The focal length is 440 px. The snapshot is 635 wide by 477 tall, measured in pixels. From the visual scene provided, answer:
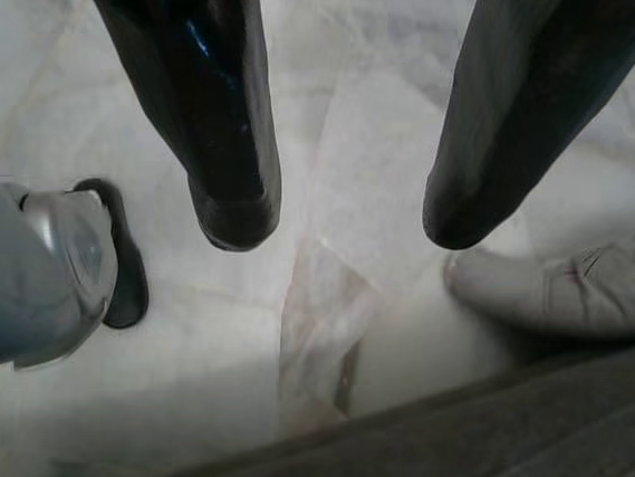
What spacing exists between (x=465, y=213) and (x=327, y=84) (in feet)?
2.002

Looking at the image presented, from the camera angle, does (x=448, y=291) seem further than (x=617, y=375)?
Yes

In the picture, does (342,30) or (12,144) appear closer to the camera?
(12,144)

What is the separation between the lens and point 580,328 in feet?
1.729

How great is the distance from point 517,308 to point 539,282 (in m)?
0.045

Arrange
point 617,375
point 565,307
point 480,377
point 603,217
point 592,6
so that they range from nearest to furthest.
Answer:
1. point 592,6
2. point 617,375
3. point 565,307
4. point 480,377
5. point 603,217

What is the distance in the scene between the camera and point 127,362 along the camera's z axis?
555mm

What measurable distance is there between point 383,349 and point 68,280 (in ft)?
1.484

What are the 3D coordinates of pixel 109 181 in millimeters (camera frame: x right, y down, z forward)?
(-272, -75, 576)

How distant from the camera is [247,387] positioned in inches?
22.86

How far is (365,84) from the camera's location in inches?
26.26

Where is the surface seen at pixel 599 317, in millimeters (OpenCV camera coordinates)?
(331, 93, 512)

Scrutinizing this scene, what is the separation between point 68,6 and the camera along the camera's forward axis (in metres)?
0.591

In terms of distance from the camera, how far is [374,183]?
65.0 cm

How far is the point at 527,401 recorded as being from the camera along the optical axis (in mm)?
350

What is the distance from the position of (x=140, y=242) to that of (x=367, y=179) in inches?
12.91

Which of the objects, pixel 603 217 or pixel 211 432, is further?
pixel 603 217

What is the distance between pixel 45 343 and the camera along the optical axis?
9.87 inches

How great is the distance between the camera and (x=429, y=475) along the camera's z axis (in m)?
0.281

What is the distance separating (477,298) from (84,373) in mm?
522

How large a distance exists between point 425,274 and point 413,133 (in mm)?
215

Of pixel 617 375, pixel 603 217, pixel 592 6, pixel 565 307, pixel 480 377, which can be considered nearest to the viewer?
pixel 592 6

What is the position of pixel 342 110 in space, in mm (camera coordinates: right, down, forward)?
(37, -192, 654)
